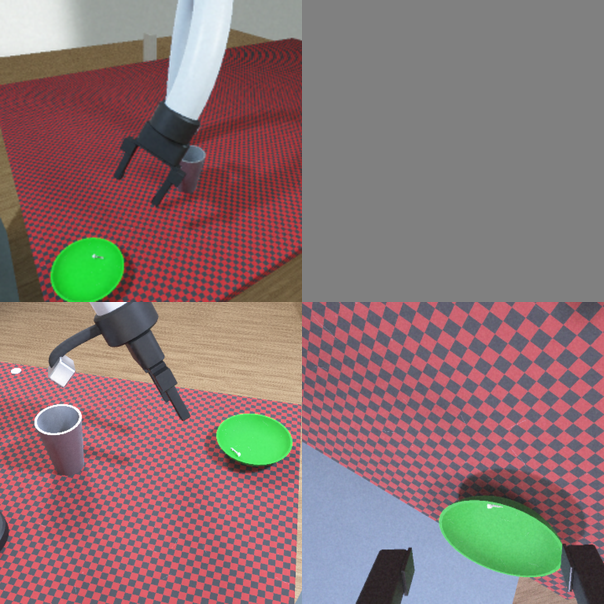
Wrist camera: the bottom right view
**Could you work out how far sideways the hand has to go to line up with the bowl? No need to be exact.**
Right 0.02 m.

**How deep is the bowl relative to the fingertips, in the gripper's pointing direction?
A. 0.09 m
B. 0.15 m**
B.

